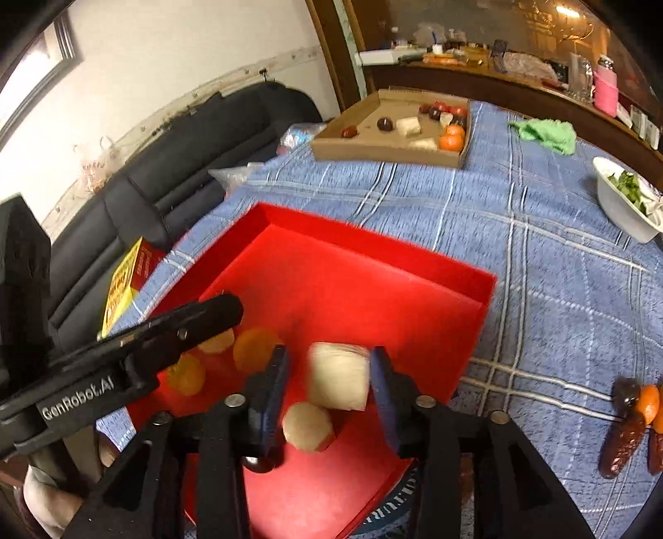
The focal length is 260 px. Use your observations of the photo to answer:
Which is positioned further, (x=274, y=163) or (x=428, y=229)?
(x=274, y=163)

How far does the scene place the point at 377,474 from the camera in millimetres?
115

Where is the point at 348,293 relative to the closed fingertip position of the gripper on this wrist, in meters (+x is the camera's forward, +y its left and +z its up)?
(0.067, -0.015, 0.031)

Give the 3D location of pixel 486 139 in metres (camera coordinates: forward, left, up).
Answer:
(0.307, -0.261, 0.242)

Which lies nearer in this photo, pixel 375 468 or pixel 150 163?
pixel 375 468

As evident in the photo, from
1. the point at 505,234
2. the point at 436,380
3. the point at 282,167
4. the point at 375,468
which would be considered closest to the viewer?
the point at 375,468

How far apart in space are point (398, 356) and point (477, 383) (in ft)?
0.185

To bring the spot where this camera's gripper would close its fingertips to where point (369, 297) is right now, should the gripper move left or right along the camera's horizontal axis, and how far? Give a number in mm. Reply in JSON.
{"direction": "right", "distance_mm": 30}

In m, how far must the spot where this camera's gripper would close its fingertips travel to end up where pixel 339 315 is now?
0.059

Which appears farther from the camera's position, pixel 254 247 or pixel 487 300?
pixel 254 247

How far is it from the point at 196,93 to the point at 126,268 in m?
0.882

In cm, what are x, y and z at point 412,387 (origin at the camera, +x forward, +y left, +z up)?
(8.4, -3.1, -3.7)

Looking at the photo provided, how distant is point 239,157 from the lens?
3.082 ft

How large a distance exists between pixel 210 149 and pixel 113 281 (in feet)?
2.166

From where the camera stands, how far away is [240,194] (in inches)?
13.05

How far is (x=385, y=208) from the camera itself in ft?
0.813

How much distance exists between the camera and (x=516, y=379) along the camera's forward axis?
0.124 meters

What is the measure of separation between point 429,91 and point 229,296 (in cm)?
96.9

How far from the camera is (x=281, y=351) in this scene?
0.108 meters

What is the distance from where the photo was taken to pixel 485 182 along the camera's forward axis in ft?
0.749

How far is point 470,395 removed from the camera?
0.423ft

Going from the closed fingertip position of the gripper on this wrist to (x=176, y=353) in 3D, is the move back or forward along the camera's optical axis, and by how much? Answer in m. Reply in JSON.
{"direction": "back", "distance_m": 0.034}

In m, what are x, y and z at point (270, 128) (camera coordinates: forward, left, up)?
(0.965, 0.259, 0.711)

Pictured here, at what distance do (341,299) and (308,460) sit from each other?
0.118m

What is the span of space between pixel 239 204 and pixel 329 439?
298mm

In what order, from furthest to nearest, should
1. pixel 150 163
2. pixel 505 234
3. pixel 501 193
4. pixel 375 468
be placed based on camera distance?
pixel 150 163 → pixel 501 193 → pixel 505 234 → pixel 375 468

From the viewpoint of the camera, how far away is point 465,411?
0.406 feet
